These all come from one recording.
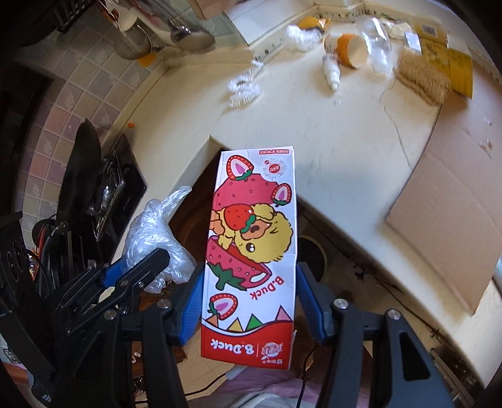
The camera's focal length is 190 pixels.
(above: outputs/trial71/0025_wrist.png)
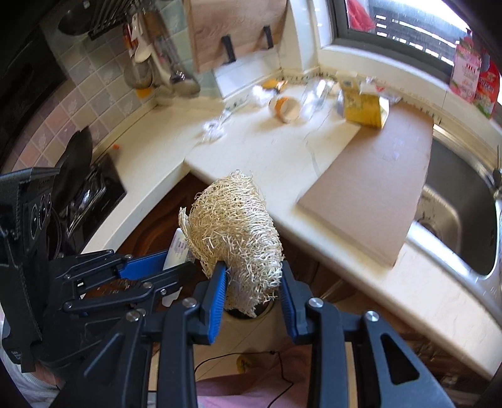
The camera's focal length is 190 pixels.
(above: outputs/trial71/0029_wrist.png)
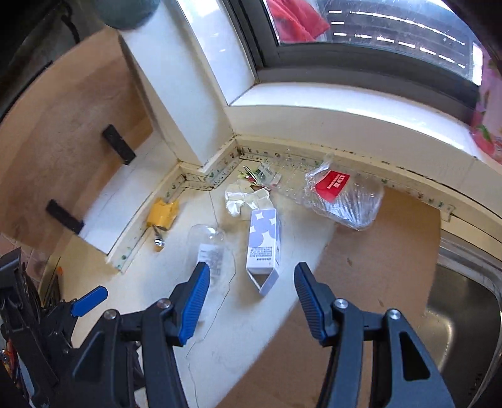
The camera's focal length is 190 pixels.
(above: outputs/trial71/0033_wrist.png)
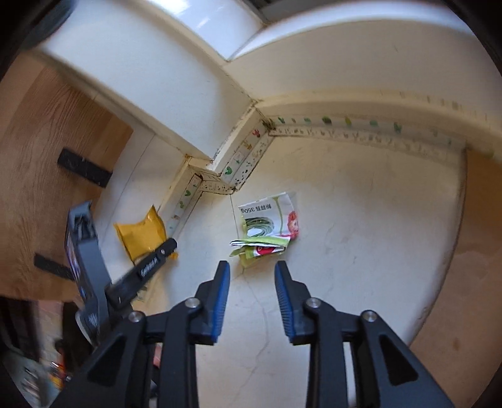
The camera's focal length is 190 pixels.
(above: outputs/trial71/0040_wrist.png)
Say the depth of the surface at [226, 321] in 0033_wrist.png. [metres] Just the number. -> 0.224
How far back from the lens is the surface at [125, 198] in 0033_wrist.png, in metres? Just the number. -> 0.325
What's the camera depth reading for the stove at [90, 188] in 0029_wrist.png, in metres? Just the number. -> 0.462
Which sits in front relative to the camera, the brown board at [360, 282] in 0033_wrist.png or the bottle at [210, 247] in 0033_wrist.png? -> brown board
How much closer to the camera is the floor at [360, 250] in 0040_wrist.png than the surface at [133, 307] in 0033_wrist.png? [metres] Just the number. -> 0.147
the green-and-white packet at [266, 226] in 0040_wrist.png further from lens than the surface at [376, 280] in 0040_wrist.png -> Yes.
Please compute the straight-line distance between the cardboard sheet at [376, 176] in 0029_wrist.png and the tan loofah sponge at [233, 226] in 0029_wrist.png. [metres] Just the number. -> 0.270
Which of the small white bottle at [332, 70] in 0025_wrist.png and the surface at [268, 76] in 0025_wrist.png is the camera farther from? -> surface at [268, 76] in 0025_wrist.png
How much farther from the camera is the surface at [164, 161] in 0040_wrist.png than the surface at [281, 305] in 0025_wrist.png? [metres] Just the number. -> 0.182
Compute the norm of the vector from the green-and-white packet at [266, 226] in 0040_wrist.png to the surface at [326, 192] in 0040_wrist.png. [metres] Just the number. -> 0.064
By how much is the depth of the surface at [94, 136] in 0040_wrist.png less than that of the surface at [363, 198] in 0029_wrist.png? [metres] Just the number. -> 0.090
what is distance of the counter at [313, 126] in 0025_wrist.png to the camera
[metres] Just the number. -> 0.214
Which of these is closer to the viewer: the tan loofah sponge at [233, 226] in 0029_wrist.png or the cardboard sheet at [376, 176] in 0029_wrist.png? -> tan loofah sponge
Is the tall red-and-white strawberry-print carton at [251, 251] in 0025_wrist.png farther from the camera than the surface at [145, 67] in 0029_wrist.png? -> No.
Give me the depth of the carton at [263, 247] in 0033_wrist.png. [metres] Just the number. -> 0.231
